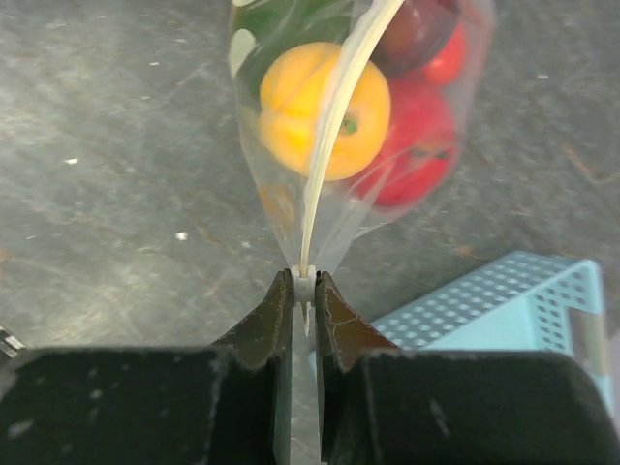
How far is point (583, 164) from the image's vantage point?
0.43 metres

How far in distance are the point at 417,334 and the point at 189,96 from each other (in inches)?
10.98

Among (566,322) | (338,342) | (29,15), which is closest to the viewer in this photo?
(338,342)

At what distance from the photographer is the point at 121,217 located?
30.1 cm

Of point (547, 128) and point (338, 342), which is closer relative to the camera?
point (338, 342)

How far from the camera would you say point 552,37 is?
1.271 ft

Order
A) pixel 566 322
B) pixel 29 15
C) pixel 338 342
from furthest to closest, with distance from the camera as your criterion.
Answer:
1. pixel 566 322
2. pixel 29 15
3. pixel 338 342

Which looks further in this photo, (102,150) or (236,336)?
(102,150)

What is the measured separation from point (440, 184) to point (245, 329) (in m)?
0.34

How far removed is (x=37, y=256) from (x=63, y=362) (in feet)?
1.04

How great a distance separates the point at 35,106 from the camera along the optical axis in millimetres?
269

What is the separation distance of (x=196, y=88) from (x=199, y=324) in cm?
20.0

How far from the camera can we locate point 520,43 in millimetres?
377

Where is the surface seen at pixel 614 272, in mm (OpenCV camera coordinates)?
(399, 51, 490)

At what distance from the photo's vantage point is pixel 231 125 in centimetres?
31.1

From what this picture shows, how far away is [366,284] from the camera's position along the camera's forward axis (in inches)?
14.98

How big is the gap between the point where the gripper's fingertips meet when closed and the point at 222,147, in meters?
0.20

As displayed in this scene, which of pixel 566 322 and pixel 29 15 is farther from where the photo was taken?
pixel 566 322

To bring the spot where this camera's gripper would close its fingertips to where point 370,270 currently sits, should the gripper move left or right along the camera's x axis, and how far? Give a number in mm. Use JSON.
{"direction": "right", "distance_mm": 63}

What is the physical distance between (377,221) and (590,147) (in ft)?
0.92

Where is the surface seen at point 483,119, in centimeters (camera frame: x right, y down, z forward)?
(17.7, -11.6, 38.3)

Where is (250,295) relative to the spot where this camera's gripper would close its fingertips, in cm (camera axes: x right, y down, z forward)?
(-5.2, 4.0, 19.7)

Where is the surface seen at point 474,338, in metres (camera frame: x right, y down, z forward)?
(0.190, 0.121, 0.434)

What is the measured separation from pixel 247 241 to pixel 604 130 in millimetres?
428

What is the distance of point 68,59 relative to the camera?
26.9 centimetres

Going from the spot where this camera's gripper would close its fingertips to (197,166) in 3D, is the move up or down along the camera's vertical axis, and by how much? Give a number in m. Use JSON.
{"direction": "up", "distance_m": 0.072}

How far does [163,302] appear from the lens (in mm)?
324
